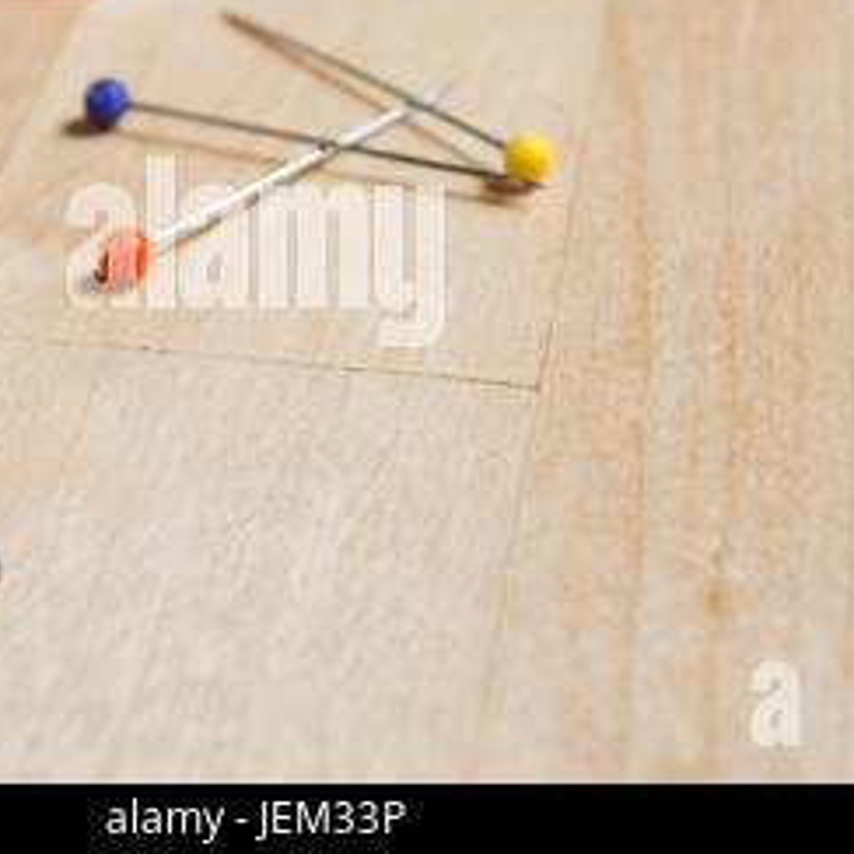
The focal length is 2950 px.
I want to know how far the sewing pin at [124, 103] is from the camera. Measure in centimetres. Around 21.7 cm.
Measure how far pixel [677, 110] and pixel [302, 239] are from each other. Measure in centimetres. My estimate is 3.2 cm.
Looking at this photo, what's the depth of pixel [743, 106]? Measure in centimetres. Pixel [743, 106] sits about 22.0 cm away.
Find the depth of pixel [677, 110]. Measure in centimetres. Approximately 21.9 cm.
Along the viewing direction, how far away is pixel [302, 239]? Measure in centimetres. Its depth is about 20.7 cm.
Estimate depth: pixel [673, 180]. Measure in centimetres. It's roughly 21.2 cm from the lens.
